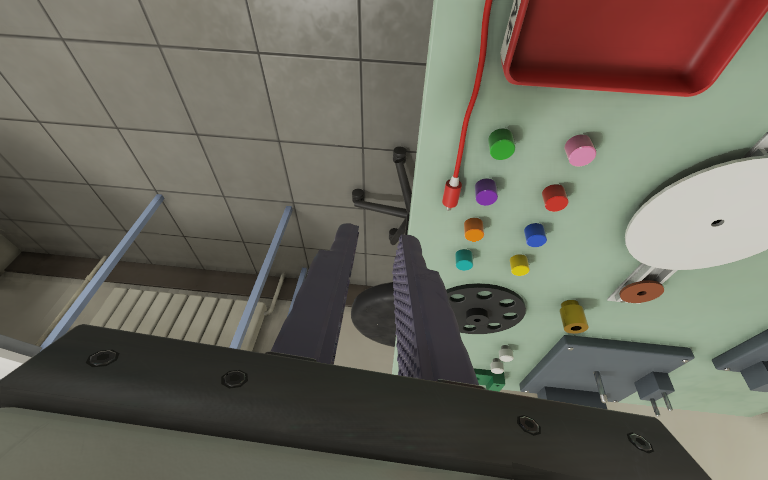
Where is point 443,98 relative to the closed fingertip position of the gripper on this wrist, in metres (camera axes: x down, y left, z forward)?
(-0.106, -0.047, 0.046)

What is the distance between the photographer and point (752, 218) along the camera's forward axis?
290 mm

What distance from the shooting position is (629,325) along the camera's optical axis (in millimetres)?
458

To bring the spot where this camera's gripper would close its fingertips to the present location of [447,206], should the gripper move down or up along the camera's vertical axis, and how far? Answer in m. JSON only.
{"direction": "up", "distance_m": 0.035}

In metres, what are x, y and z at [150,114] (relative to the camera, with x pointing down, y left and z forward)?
(-0.435, 0.810, 1.235)

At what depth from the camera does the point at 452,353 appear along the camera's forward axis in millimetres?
106

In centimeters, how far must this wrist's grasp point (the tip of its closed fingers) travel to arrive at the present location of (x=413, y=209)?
14.0

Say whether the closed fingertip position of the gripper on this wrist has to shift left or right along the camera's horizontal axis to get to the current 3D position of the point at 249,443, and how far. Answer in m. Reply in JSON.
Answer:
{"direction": "left", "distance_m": 0.017}

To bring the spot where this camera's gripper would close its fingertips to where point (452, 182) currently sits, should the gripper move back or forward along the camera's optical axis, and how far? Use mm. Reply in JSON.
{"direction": "forward", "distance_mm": 90}

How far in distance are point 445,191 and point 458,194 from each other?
0.037ft

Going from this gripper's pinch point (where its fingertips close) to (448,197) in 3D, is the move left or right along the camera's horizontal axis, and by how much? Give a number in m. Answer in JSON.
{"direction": "right", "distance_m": 0.060}

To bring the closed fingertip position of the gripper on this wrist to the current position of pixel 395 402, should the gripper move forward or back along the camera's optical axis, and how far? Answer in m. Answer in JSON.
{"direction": "back", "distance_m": 0.138}

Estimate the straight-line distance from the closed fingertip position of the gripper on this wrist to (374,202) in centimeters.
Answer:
124.7

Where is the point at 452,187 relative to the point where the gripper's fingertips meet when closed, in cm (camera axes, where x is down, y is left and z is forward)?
(-4.9, -6.2, 9.1)

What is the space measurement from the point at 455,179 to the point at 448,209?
0.115 feet

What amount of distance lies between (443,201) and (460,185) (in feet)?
0.072

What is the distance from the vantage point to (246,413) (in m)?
0.061

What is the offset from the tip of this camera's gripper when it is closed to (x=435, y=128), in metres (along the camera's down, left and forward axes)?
(-0.090, -0.044, 0.065)

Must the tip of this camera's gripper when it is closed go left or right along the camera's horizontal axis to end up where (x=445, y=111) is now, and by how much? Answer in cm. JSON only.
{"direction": "right", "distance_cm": 5.0}

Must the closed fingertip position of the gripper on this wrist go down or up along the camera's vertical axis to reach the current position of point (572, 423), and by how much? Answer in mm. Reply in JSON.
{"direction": "down", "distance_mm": 33}
